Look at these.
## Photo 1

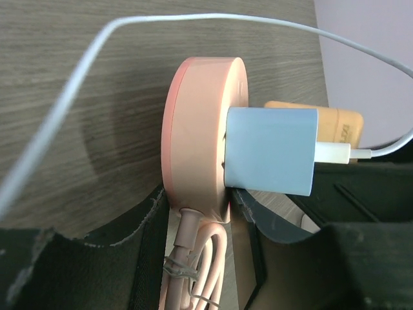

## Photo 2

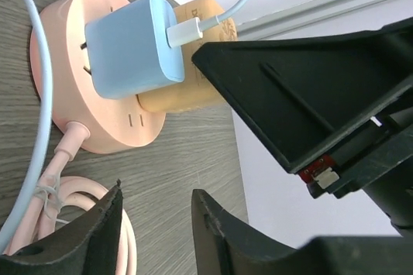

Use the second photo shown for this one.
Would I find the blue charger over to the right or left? left
